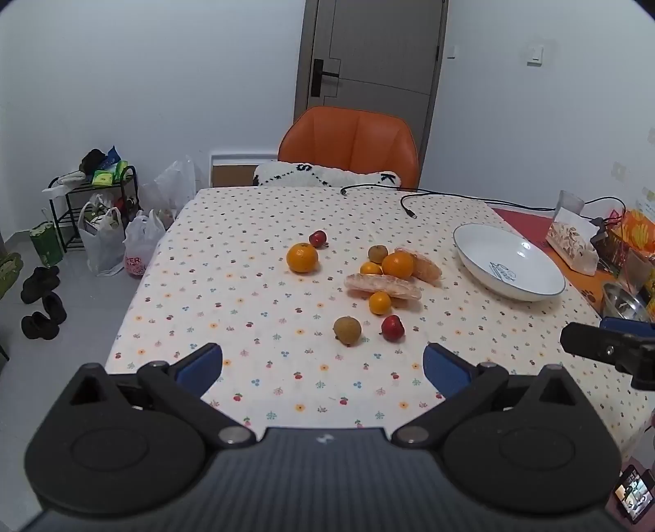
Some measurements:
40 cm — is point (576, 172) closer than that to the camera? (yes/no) no
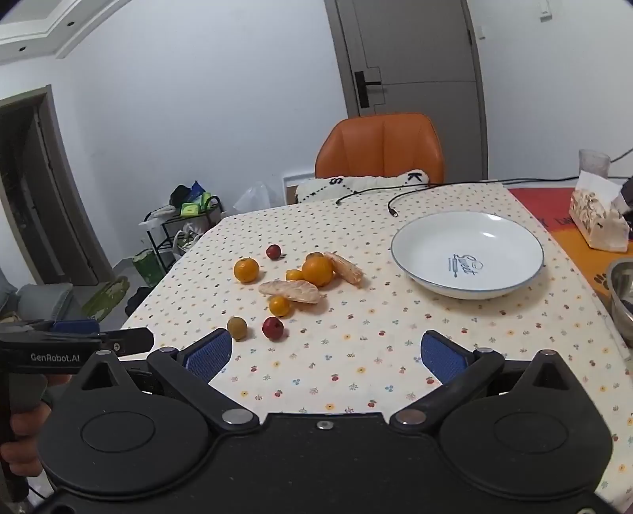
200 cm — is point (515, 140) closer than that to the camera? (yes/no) yes
